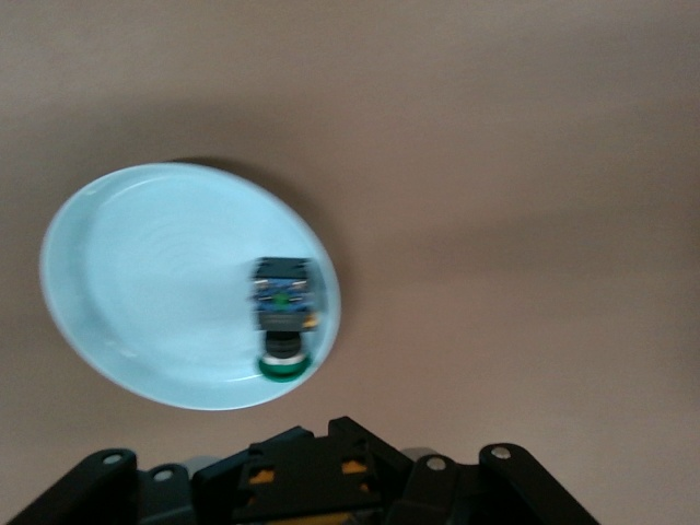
**Question:** How far away from the viewer does the spot at (372, 503) sit?
1) 2cm
2) 4cm
3) 9cm
**Answer:** 3

**Question:** Of the spot at (28, 383) and the spot at (187, 95), which is a longer way from the camera?
1) the spot at (187, 95)
2) the spot at (28, 383)
**Answer:** 2

**Question:** The spot at (399, 219) and the spot at (486, 431): which of them is farther from the lens?
1) the spot at (399, 219)
2) the spot at (486, 431)
**Answer:** 2

**Question:** Need to know if the spot at (233, 411) is further from the camera than the spot at (370, 489).
1) No
2) Yes
**Answer:** 2

**Question:** Distance from the spot at (187, 95) to the spot at (233, 411)?
1) 24cm
2) 52cm
**Answer:** 1

